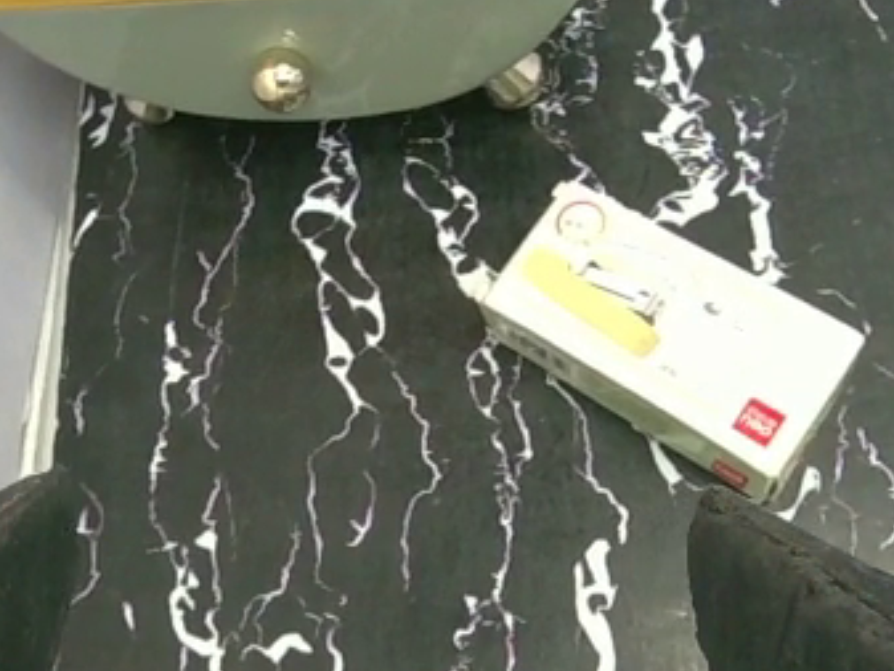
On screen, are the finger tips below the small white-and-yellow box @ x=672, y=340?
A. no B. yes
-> B
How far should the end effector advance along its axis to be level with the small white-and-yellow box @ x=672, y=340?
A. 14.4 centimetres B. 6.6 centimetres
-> A
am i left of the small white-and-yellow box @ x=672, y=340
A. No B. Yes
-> B
